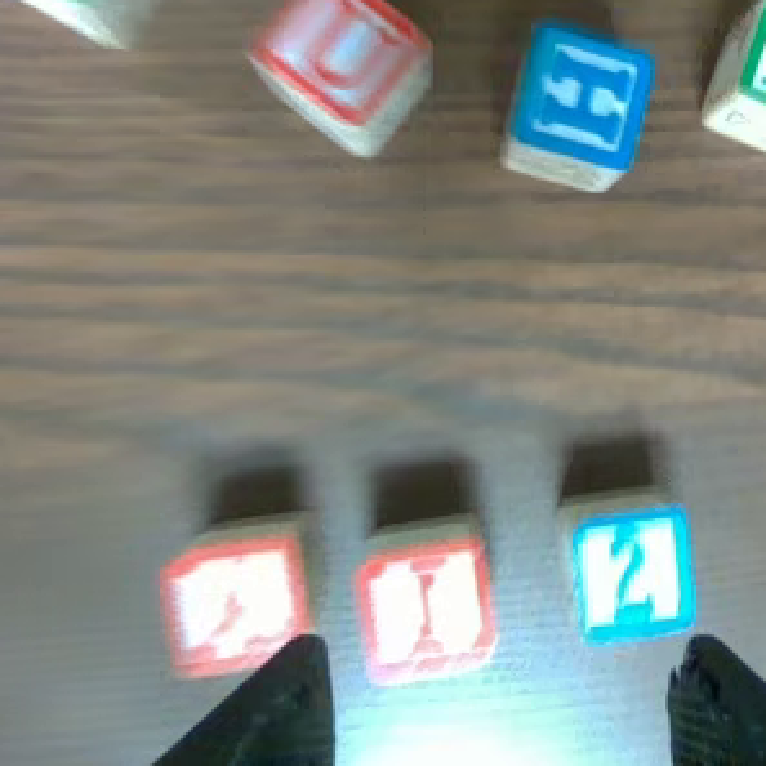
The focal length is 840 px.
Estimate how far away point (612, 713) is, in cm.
24.6
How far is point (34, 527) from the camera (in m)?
0.231
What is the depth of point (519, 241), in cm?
23.7
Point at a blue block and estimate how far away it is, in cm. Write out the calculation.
Position in the image: (630, 545)
Edge pixels: (627, 512), (640, 638)
Size in pixels = √((640 − 627)² + (638 − 512)²) = 127 px
True size ≈ 3.3 cm
Depth = focal length × true size / size in pixels = 840 × 3.3 / 127 = 21.8 cm
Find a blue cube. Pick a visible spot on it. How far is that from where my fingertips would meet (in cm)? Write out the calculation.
Where the fingertips would meet: at (487, 687), depth ≈ 9.5 cm
Blue cube: at (589, 78), depth ≈ 20.6 cm
Ahead = object depth − fingertip depth = 20.6 − 9.5 = 11.1 cm
Right of the fingertips ≈ 2.4 cm
Down from the fingertips ≈ -11.0 cm
Total distance = √(ahead² + right² + down²) = √(11.1² + 2.4² + (-11.0)²) = 15.8 cm
